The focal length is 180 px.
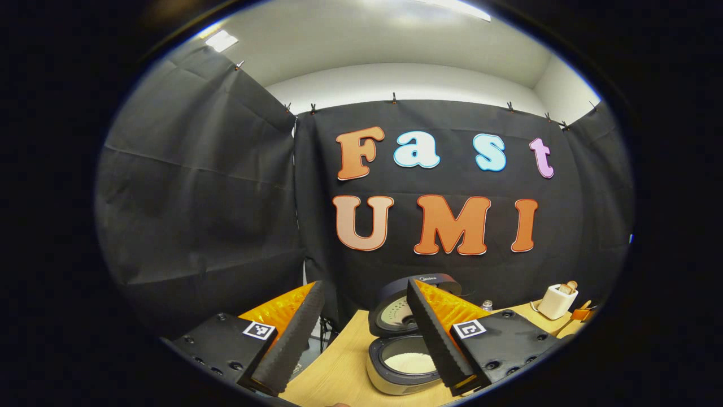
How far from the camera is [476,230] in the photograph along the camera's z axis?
2.244 feet

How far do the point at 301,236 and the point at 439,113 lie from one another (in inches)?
43.89

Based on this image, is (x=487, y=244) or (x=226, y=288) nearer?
(x=226, y=288)

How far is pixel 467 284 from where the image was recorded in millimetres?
665

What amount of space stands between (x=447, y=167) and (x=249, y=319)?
874mm

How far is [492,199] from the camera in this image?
2.209 ft

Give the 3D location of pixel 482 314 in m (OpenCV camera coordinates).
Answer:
(0.075, 0.079, 0.075)

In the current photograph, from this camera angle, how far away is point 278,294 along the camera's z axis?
714mm

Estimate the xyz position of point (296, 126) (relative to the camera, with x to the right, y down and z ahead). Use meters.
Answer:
(-0.449, -0.604, 1.056)

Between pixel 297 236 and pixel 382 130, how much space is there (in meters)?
0.831

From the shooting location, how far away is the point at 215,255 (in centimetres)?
44.4

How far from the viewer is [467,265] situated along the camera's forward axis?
2.240 feet

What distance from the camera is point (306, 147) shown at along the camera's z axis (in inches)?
40.91

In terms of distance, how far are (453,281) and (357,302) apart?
0.779 m

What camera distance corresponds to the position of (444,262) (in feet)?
2.375

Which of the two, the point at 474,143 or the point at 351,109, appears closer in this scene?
the point at 474,143

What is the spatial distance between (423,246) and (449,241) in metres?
0.118

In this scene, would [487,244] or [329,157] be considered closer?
[487,244]

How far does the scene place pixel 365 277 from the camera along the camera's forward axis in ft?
2.862

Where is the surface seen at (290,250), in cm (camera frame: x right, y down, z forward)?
(-39.6, 27.9, 90.2)

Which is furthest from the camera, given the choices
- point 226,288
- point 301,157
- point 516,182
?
point 301,157

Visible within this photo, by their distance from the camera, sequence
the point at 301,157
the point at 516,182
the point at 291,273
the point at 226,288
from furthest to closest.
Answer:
the point at 301,157
the point at 291,273
the point at 516,182
the point at 226,288

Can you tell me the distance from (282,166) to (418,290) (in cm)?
100.5
